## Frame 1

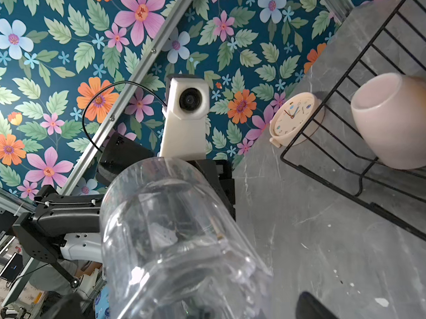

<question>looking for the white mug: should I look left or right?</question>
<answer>Right</answer>
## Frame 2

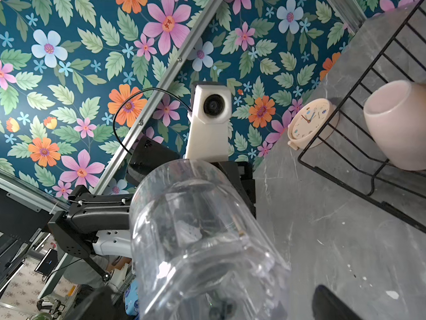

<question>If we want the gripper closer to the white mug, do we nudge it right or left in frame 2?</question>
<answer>Right</answer>
